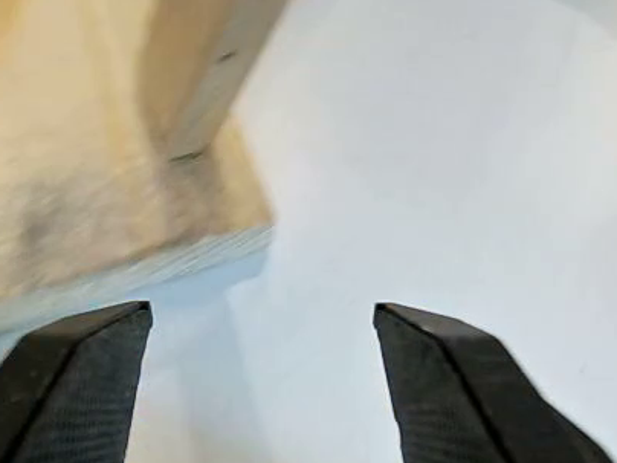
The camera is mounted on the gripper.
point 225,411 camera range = 15.1 centimetres
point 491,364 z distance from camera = 6.8 centimetres
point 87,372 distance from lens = 6.6 centimetres
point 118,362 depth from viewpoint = 7.9 centimetres
